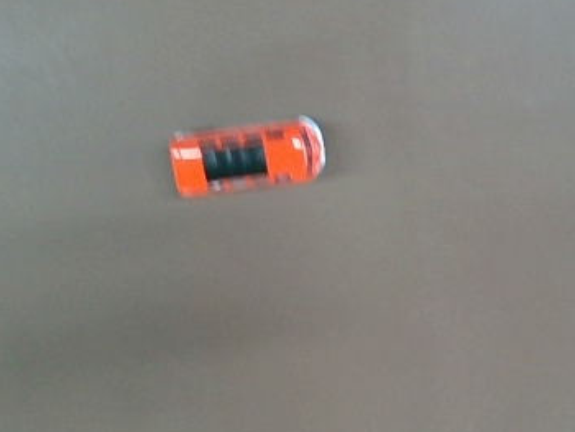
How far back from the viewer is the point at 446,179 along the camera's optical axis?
0.55m

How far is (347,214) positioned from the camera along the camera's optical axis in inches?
22.27

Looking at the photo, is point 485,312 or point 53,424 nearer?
point 485,312

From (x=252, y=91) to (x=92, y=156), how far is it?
0.493ft

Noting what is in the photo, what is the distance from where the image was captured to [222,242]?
1.913 ft

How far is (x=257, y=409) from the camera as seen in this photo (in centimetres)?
62.1

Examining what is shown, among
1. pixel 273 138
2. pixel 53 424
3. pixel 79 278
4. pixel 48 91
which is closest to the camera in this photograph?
pixel 273 138

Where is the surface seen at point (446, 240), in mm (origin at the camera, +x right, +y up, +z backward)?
(143, -22, -562)

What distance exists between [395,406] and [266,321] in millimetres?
151

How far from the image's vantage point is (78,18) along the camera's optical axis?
1.793ft

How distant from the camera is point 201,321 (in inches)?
23.78

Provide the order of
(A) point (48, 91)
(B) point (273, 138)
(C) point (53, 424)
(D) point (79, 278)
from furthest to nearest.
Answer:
1. (C) point (53, 424)
2. (D) point (79, 278)
3. (A) point (48, 91)
4. (B) point (273, 138)

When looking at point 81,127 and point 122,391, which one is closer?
point 81,127

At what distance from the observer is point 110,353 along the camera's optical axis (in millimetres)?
620

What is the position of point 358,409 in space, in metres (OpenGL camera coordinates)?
(0.070, -0.188, -0.611)

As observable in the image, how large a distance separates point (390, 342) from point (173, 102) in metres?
0.29

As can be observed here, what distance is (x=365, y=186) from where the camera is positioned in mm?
557

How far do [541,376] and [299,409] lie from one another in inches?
9.28

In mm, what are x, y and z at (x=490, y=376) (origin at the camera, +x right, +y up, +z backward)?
(195, -155, -590)

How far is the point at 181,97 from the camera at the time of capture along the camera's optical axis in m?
0.56

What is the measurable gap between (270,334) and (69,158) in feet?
0.77

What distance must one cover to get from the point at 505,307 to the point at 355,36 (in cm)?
27.9

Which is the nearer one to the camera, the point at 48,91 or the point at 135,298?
the point at 48,91
